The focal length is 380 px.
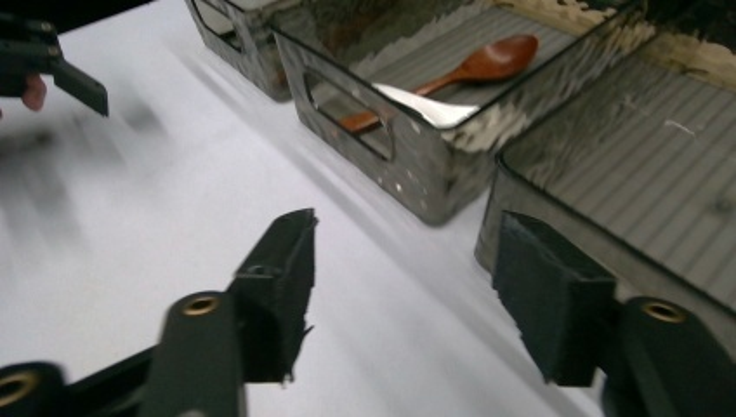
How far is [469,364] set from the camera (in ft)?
0.580

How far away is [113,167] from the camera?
11.29 inches

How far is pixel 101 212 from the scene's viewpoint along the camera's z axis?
0.259 meters

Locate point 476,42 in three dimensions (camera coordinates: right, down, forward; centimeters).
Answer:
(10.0, -15.3, 34.2)

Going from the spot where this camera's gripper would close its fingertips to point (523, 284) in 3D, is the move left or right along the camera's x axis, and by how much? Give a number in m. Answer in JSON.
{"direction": "right", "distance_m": 0.027}

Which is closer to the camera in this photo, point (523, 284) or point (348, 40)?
point (523, 284)

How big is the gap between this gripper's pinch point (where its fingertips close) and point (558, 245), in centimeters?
4.5

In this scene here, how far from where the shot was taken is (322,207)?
24.2 cm

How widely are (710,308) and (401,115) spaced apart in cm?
13.1

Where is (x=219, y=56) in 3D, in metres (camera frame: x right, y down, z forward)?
(-0.145, -0.151, 0.370)

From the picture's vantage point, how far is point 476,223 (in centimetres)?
22.3

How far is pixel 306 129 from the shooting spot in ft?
0.954

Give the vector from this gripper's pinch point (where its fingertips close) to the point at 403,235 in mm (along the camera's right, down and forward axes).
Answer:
(13, 7, 111)

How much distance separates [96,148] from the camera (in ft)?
0.992

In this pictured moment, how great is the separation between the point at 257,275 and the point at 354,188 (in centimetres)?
18.4

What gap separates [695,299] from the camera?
11.3 cm

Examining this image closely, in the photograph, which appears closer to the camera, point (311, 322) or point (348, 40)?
point (311, 322)

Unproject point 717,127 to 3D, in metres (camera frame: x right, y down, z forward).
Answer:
(0.234, -0.055, 0.249)

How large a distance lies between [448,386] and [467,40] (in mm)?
298

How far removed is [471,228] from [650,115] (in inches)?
6.38

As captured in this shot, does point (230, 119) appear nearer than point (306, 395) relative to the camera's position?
No

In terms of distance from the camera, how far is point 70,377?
0.630ft

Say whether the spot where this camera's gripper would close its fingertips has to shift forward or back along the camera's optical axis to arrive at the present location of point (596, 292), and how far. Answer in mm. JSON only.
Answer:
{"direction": "back", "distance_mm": 44}

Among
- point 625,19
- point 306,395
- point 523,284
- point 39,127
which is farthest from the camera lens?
point 39,127

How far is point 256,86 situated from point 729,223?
13.57 inches

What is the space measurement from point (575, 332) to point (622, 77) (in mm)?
177

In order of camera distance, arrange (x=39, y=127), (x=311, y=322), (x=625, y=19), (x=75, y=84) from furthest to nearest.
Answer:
(x=39, y=127) → (x=75, y=84) → (x=625, y=19) → (x=311, y=322)
